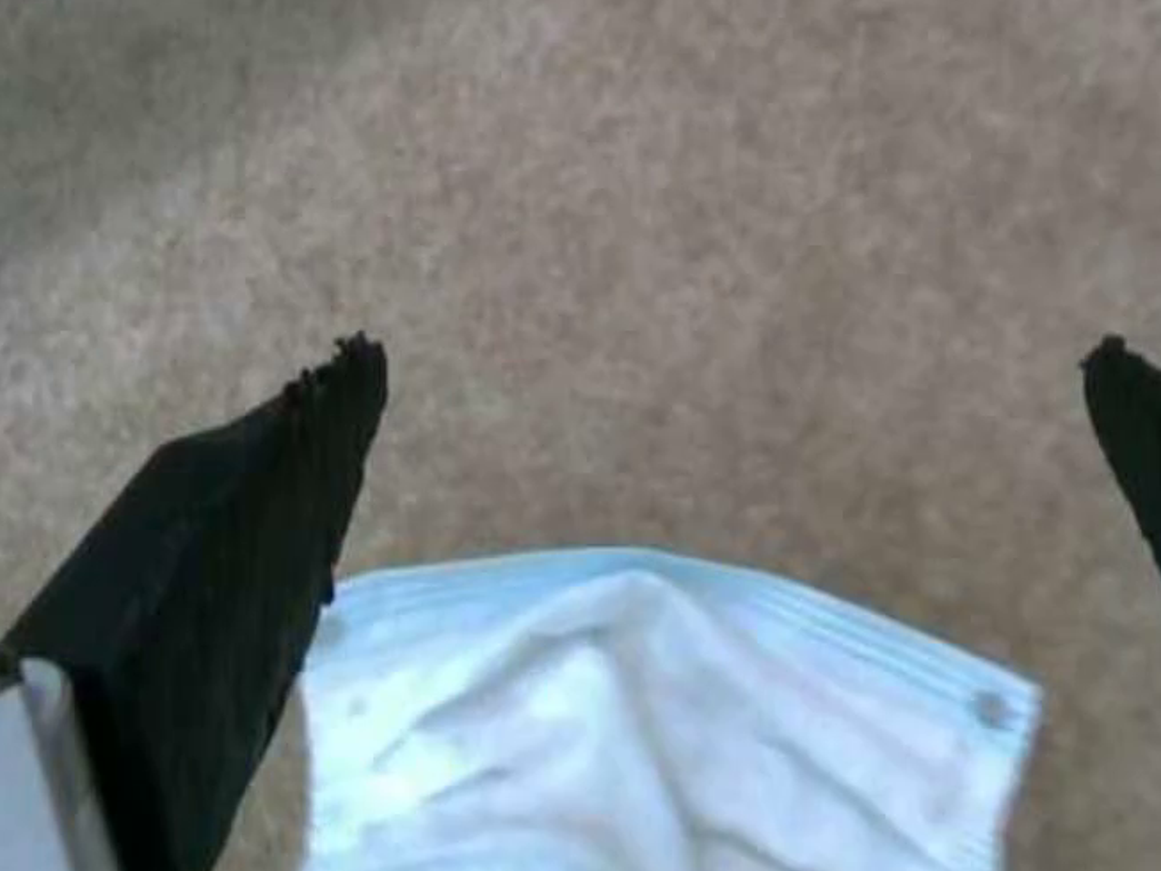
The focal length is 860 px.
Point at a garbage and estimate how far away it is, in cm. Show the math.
Position in the image: (656, 749)
Endpoints: (307, 749), (1034, 737)
Apparent size = √((1034 − 307)² + (749 − 737)²) = 727 px
Physical size ≈ 16.9 cm
Distance from the camera = focal length × physical size ÷ apparent size = 860 × 16.9 ÷ 727 = 20.0 cm
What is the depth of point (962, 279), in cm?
24.7
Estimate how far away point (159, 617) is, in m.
0.074
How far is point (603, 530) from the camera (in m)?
0.224
